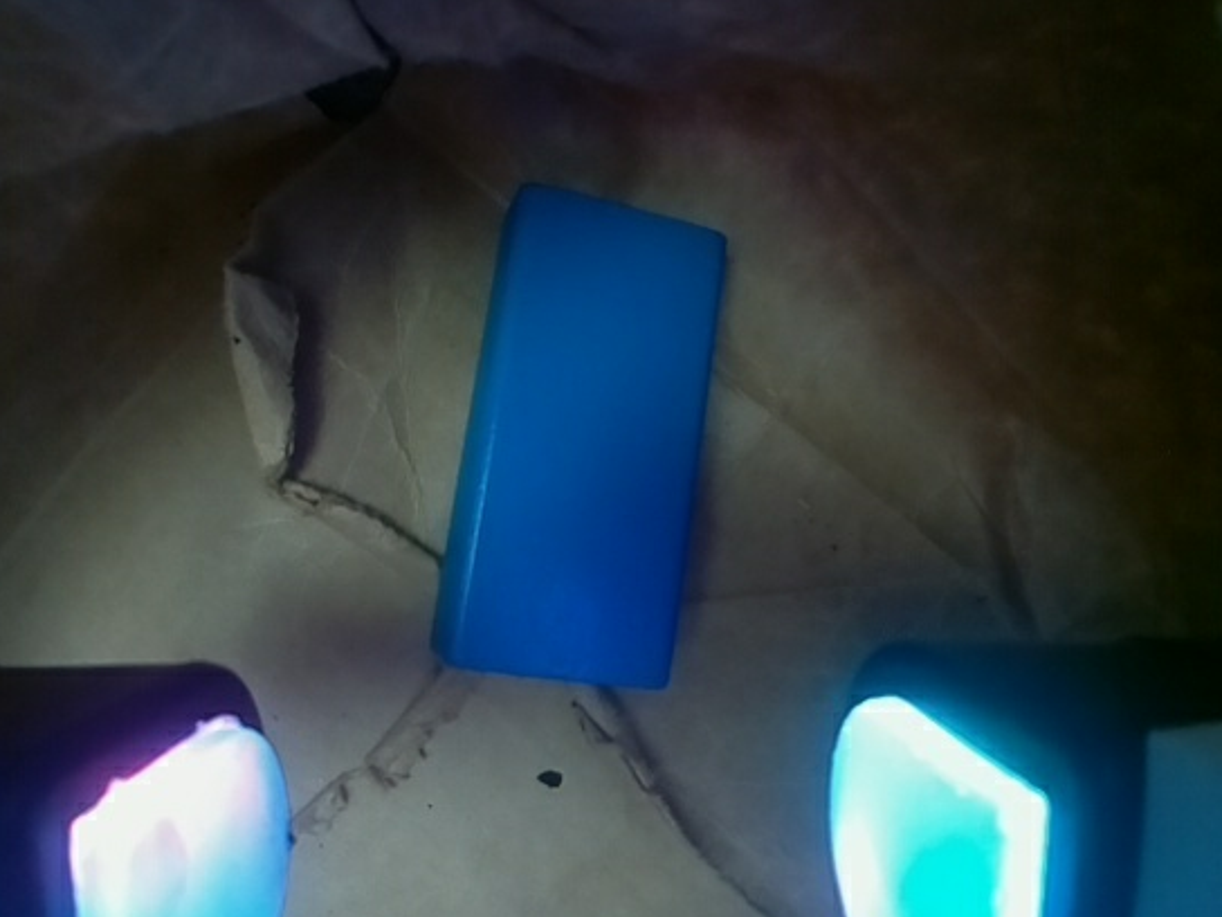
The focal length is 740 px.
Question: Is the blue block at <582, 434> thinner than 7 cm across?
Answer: yes

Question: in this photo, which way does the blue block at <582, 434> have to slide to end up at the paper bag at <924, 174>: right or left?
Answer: right

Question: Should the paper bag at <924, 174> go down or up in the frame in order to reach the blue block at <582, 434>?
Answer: down

